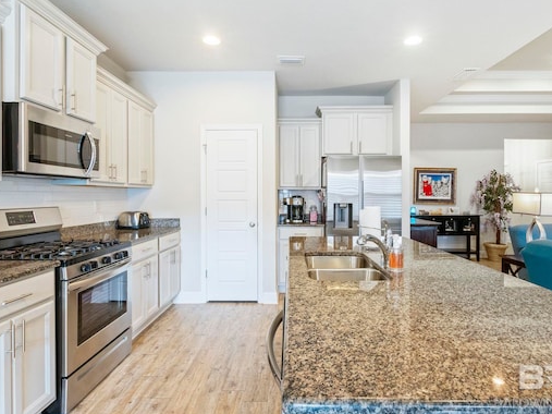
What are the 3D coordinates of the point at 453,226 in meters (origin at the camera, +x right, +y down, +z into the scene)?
(3.20, 0.34, 6.29)

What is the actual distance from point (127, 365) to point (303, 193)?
3.18 metres

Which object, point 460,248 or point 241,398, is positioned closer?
point 241,398

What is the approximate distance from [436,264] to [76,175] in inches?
94.6

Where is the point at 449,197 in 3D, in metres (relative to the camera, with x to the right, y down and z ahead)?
(3.31, -0.18, 6.68)

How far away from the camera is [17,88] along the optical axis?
78.8 inches

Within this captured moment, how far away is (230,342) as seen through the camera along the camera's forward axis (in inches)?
119

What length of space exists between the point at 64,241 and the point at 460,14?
348 centimetres

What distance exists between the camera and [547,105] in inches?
228

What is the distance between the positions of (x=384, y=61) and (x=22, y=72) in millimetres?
3146

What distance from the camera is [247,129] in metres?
4.03

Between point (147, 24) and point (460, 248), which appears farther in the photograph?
point (460, 248)

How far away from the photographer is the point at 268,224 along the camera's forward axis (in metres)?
4.06

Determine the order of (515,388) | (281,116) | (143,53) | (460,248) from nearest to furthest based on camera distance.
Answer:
(515,388) → (143,53) → (281,116) → (460,248)

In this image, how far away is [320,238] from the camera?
2893mm

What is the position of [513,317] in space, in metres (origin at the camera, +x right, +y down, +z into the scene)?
(0.67, 0.31, 0.99)

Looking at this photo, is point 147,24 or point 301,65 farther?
point 301,65

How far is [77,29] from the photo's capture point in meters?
2.46

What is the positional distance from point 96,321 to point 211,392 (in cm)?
87

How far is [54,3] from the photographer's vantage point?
261 centimetres

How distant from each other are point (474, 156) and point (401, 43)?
442 cm

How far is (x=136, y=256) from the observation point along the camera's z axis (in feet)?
9.50

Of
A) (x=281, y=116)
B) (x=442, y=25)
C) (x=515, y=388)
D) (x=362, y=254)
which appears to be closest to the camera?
(x=515, y=388)
